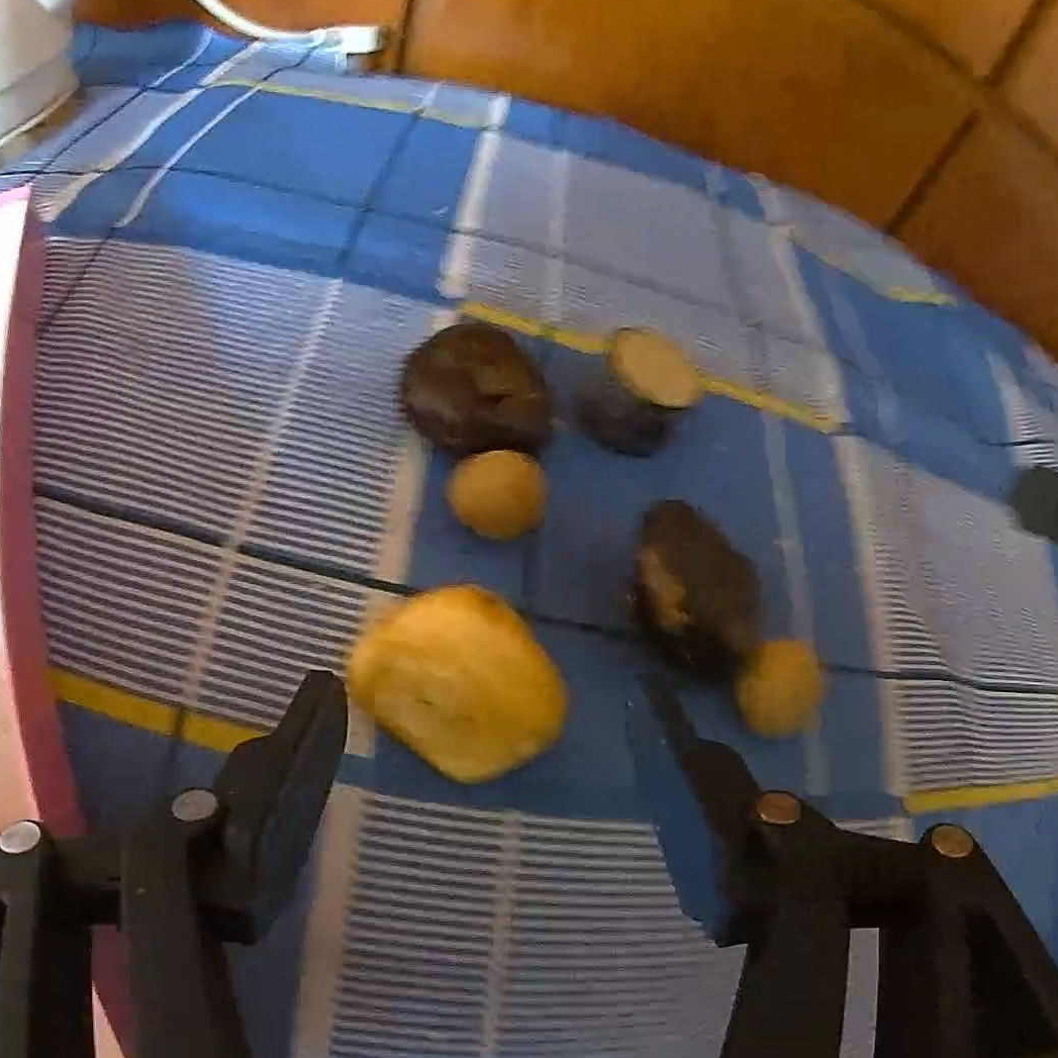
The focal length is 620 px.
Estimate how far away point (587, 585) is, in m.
0.170
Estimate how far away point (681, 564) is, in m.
0.144
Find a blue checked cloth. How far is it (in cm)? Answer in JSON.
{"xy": [246, 443], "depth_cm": 16.3}
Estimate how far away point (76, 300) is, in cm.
17.0
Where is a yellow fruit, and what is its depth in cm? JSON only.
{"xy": [458, 680], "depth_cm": 12.2}
